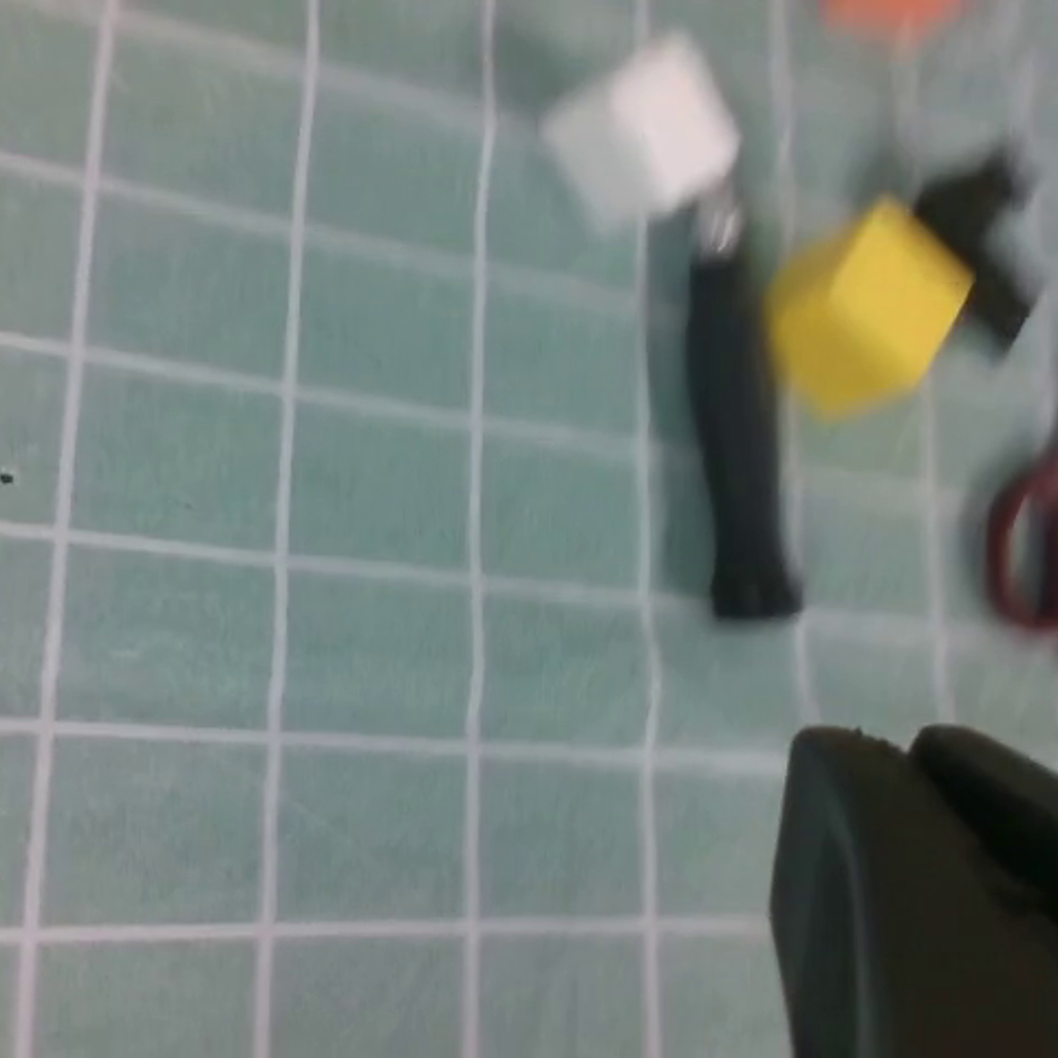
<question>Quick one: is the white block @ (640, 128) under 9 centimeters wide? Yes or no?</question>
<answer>Yes.</answer>
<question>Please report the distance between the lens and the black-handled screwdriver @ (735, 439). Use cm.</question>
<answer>Roughly 33.6 centimeters.</answer>
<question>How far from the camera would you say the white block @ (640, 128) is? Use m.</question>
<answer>Roughly 0.321 meters.</answer>
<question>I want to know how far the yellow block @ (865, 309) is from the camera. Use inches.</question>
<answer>Roughly 13.6 inches.</answer>
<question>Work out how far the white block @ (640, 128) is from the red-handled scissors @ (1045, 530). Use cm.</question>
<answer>Roughly 18.0 centimeters.</answer>
